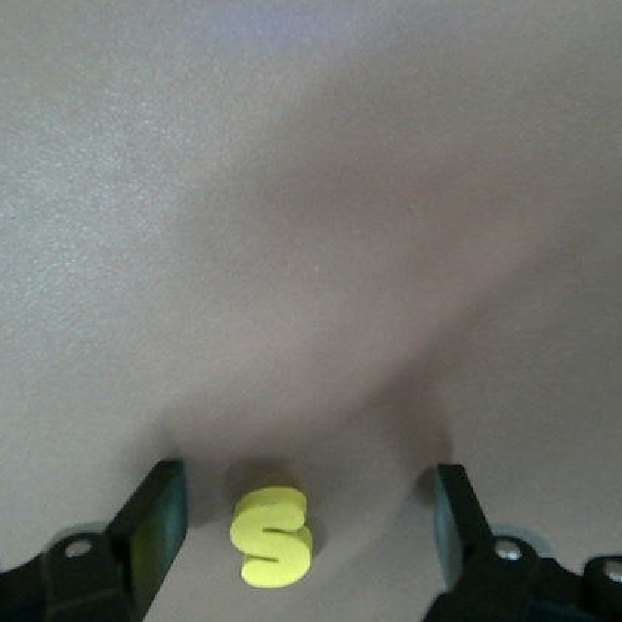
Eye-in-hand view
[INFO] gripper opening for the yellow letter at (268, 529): 0.019 m
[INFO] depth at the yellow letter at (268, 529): 0.144 m
